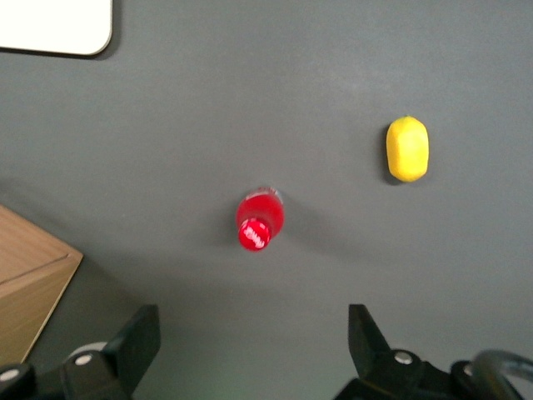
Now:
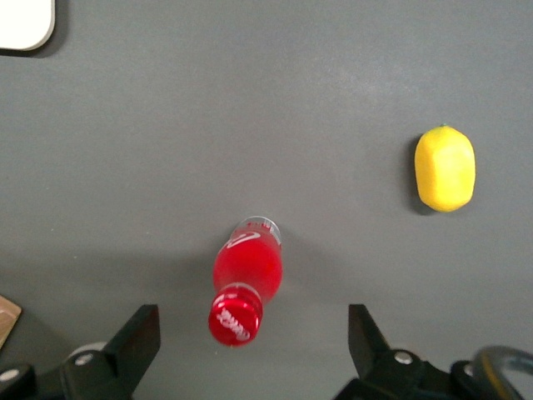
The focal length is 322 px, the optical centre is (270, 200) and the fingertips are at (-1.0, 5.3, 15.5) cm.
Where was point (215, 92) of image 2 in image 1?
[233, 88]
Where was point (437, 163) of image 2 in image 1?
[401, 144]
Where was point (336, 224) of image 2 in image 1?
[325, 191]
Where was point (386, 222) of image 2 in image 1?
[364, 191]
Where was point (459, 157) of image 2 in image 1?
[416, 139]
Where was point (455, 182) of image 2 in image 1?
[413, 158]
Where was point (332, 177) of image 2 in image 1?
[323, 155]
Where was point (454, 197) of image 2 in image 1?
[413, 170]
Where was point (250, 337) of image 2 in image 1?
[264, 245]
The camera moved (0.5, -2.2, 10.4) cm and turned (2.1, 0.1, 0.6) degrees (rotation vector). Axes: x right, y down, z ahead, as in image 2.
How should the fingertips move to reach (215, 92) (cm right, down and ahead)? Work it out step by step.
Match in image 1: (233, 88)
Lens distortion: small
Without the rotation = (233, 88) rotated by (-2.1, -0.1, -0.6) degrees = (232, 101)
Parallax in x = 232 - 215 = 17 px
Pixels from centre = 232 - 270 = -38 px
Depth = (focal length * move right - pixels from centre * move ahead) / parallax = (322 * 0.5 - (-38) * 10.4) / 17 = (161 - (-395.2)) / 17 = 556.2 / 17 = 32.7 cm
Right of the camera = (x - centre x) * depth / focal length = (215 - 270) * 32.7 / 322 = -5.6 cm
Down from the camera = (y - centre y) * depth / focal length = (92 - 200) * 32.7 / 322 = -11.0 cm
Offset = (right, down, depth) - fingertips = (-5.6, -11.0, 32.7) - (-1.0, 5.3, 15.5) = (-4.6, -16.3, 17.2) cm
Between the fingers? no
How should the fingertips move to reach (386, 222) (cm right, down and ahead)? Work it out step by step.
Match in image 1: (364, 191)
Lens distortion: small
Without the rotation = (364, 191) rotated by (-2.1, -0.1, -0.6) degrees = (363, 202)
Parallax in x = 363 - 386 = -23 px
Pixels from centre = 363 - 270 = 93 px
Depth = (focal length * move right - pixels from centre * move ahead) / parallax = (322 * 0.5 - 93 * 10.4) / (-23) = (161 - 967.2) / (-23) = -806.2 / (-23) = 35.1 cm
Right of the camera = (x - centre x) * depth / focal length = (386 - 270) * 35.1 / 322 = 12.6 cm
Down from the camera = (y - centre y) * depth / focal length = (222 - 200) * 35.1 / 322 = 2.4 cm
Offset = (right, down, depth) - fingertips = (12.6, 2.4, 35.1) - (-1.0, 5.3, 15.5) = (13.6, -2.9, 19.6) cm
Between the fingers? no
